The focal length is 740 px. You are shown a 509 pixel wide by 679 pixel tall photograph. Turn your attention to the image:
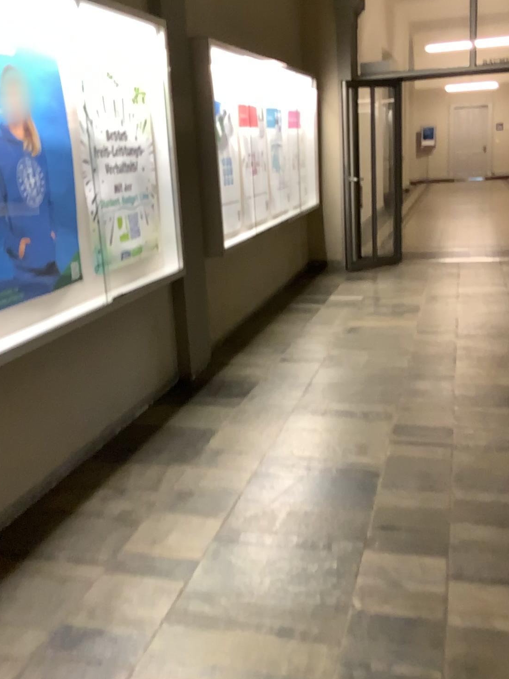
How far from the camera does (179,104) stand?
14.9 feet

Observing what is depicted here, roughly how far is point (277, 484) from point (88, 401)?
1.10 metres

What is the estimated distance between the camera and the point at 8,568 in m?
2.74

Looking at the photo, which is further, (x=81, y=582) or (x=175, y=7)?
(x=175, y=7)

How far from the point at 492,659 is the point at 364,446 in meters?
1.53

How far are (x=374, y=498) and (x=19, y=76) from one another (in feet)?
7.51

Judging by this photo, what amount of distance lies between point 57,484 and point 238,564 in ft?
3.69

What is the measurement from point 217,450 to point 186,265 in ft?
4.64

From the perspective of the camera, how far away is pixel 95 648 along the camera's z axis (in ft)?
7.54

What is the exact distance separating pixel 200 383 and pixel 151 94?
181 cm

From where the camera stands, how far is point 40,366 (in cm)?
329

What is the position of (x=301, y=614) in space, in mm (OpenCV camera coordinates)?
(151, 877, 2404)

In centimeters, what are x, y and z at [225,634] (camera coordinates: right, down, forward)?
(-9, 91, 233)

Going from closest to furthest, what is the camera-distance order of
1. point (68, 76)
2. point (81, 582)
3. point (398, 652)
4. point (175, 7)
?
point (398, 652)
point (81, 582)
point (68, 76)
point (175, 7)

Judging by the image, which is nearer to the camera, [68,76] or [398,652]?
[398,652]

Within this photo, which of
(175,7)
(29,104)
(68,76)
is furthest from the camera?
(175,7)

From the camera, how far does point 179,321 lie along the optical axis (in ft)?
15.4

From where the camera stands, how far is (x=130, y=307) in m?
4.15

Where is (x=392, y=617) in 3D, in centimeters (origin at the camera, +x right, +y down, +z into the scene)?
(43, 87, 236)

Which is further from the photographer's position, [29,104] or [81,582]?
[29,104]

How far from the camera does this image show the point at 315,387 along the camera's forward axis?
177 inches

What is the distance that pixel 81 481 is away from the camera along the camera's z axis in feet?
11.3

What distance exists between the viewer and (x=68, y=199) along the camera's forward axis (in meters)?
3.41
